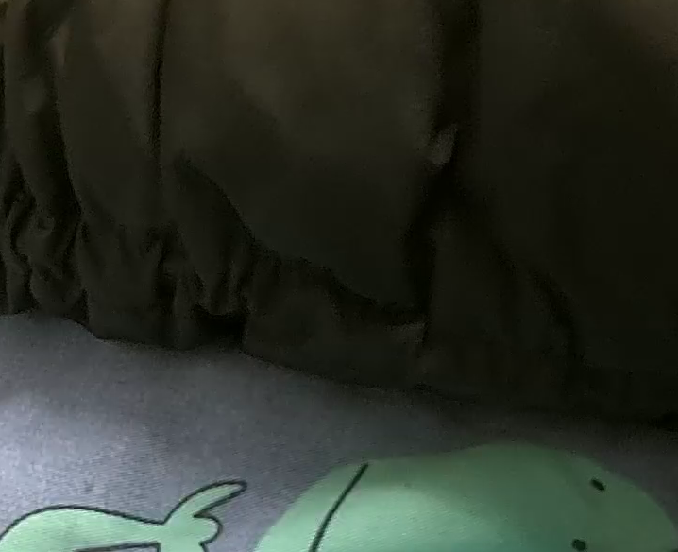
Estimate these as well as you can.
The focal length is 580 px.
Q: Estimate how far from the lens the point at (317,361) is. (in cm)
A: 12.1cm
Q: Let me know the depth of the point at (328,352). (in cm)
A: 11.8cm
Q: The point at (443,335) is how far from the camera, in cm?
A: 10.7cm
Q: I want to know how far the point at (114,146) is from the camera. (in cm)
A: 10.5cm
